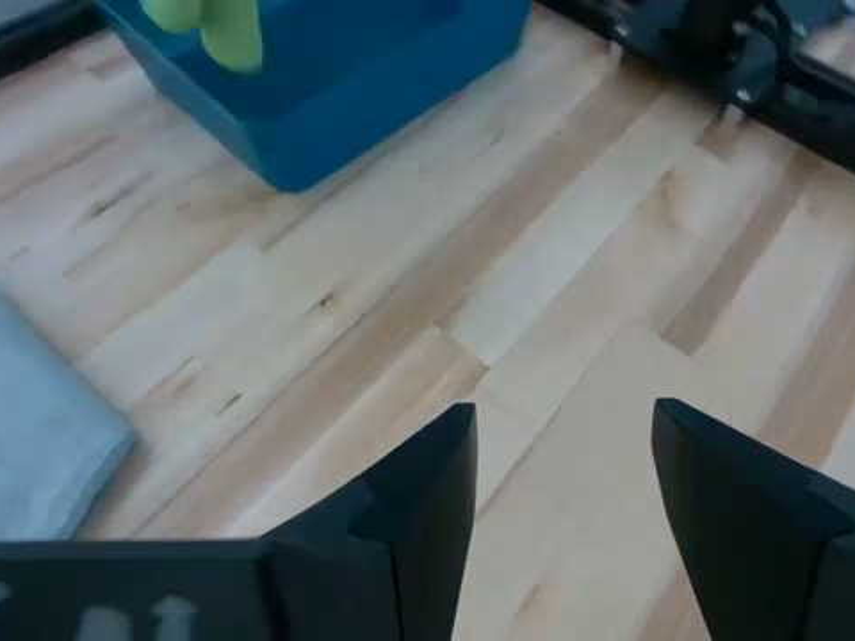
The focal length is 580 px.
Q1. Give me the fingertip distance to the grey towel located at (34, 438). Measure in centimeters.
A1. 29.0

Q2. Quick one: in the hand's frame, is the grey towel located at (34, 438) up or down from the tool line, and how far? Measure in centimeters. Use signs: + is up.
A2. -8.8

